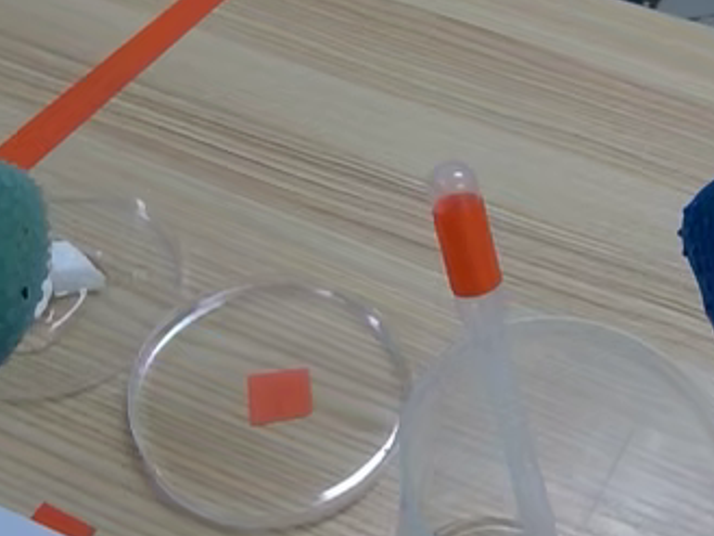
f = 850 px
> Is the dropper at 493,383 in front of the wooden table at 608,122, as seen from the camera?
Yes
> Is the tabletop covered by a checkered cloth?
No, the wood-grain surface is bare of any checkered cloth.
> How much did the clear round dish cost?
Can't tell from the photo
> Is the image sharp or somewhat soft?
Somewhat soft
